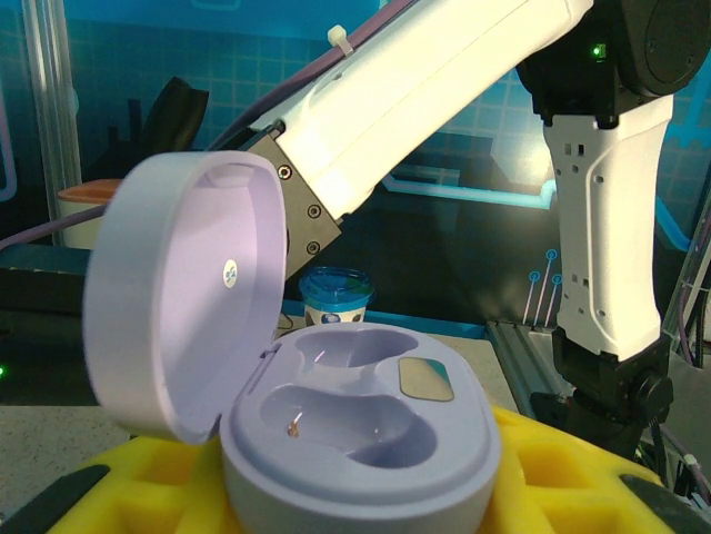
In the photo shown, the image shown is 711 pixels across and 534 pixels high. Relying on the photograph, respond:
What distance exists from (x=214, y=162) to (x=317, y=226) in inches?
5.42

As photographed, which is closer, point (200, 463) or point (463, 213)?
point (200, 463)

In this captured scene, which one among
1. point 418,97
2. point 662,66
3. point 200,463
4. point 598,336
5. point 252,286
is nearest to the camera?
point 200,463

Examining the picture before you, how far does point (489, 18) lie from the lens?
206 mm

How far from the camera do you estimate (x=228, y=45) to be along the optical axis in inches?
25.22

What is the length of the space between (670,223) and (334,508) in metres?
0.770

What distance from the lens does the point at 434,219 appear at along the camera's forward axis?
2.237ft

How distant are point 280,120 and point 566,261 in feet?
0.849

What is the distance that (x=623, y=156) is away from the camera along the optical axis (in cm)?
26.8

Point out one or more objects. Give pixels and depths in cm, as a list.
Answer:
- open purple charging case (358, 439): 6.3 cm

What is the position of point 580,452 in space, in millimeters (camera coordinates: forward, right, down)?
(66, 35, 29)

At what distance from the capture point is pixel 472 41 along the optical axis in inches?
8.17

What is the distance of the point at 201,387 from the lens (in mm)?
69

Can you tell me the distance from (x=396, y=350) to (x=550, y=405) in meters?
0.473

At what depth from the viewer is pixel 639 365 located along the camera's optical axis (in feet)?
1.133

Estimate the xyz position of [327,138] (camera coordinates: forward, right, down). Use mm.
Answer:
(193, -13, -57)

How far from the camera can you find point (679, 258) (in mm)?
657

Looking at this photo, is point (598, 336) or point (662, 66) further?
point (598, 336)
